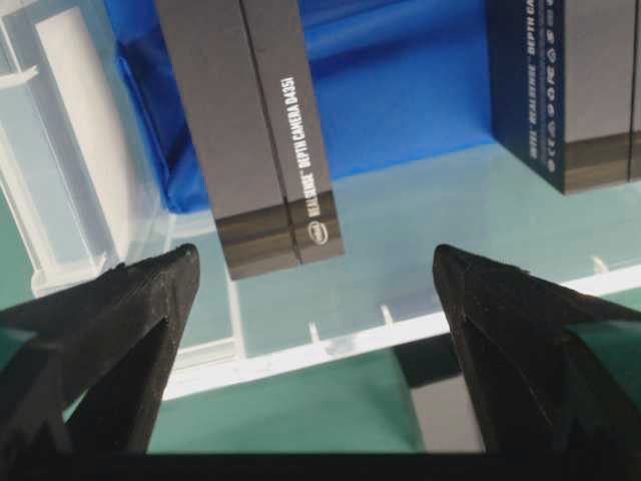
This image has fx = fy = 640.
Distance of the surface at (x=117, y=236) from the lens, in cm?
Roughly 26.0 cm.
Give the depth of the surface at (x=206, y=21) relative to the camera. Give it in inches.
It's roughly 9.4 in from the lens.
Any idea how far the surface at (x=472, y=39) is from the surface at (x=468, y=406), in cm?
About 21.0 cm apart.
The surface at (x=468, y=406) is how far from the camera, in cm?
The camera is 37.6 cm from the surface at (x=468, y=406).
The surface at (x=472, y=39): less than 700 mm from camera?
yes
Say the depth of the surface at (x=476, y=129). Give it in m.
0.369 m.
